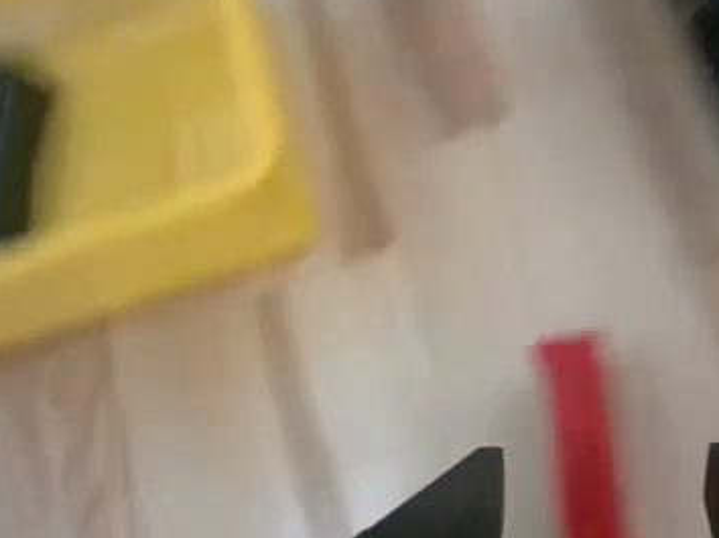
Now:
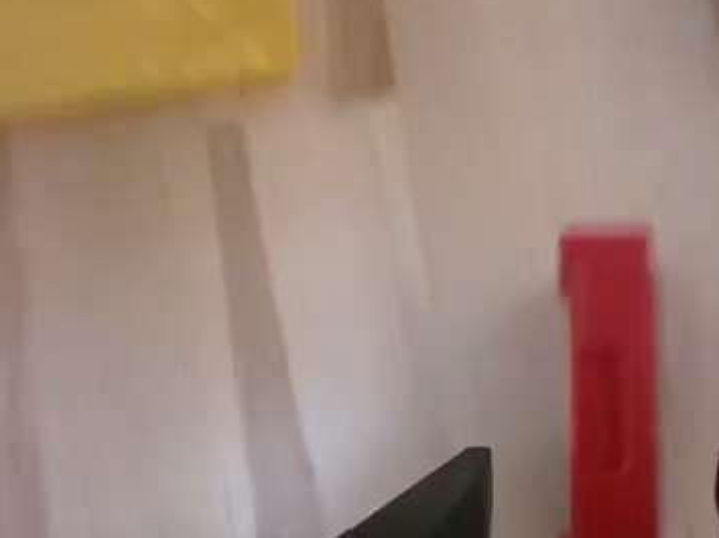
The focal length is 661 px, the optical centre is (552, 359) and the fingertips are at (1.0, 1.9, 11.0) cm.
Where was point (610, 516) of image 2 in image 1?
out of view
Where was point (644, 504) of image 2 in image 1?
out of view
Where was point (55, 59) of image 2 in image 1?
[140, 264]
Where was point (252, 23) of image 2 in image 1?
[280, 216]
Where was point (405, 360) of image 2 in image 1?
[425, 453]
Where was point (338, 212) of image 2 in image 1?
[361, 345]
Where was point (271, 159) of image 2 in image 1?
[303, 310]
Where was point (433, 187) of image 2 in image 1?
[434, 316]
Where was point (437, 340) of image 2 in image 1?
[449, 429]
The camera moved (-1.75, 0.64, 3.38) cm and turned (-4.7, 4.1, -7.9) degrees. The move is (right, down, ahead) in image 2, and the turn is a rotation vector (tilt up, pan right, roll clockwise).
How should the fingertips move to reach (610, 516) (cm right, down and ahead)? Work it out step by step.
Same point in image 1: out of view, so can't triangulate
Depth by eye ≈ 11.2 cm
Right of the camera = (x - centre x) × depth / focal length = (610 - 552) × 11.2 / 661 = 1.0 cm
Down from the camera = (y - centre y) × depth / focal length = (516 - 359) × 11.2 / 661 = 2.7 cm
From the fingertips = (right, down, depth) - fingertips = (1.0, 2.7, 11.2) - (1.0, 1.9, 11.0) = (0.0, 0.8, 0.2) cm
Between the fingers? yes
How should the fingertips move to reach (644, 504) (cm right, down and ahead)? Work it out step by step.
Same point in image 1: out of view, so can't triangulate
Depth by eye ≈ 11.3 cm
Right of the camera = (x - centre x) × depth / focal length = (644 - 552) × 11.3 / 661 = 1.6 cm
Down from the camera = (y - centre y) × depth / focal length = (504 - 359) × 11.3 / 661 = 2.5 cm
From the fingertips = (right, down, depth) - fingertips = (1.6, 2.5, 11.3) - (1.0, 1.9, 11.0) = (0.6, 0.6, 0.3) cm
Between the fingers? yes
